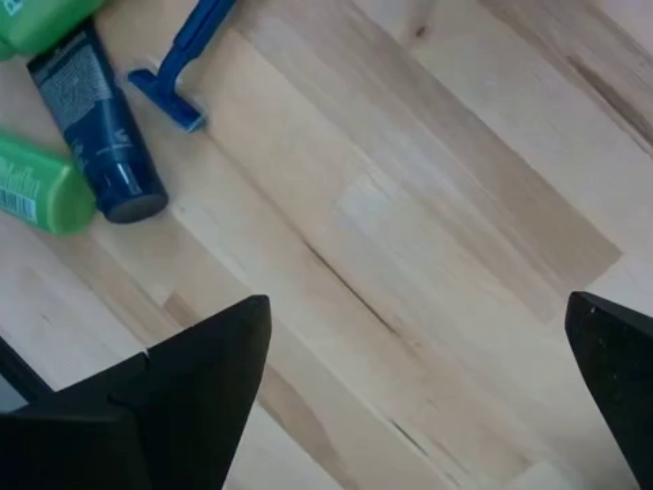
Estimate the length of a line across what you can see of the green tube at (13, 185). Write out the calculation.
Actual size ~ 3.6 cm
Endpoints: (2, 209), (34, 143)
Size in the image = sqrt((34 - 2)**2 + (209 - 143)**2) = 73 px
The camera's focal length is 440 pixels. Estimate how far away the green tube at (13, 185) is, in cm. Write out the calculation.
Distance = focal length * actual size / size in the image = 440 * 3.6 / 73 = 21.7 cm
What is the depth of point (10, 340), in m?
0.260
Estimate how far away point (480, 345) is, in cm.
19.9
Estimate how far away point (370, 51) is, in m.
0.188
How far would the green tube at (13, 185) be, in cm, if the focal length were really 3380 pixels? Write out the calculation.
Distance = focal length * actual size / size in the image = 3380 * 3.6 / 73 = 166.7 cm
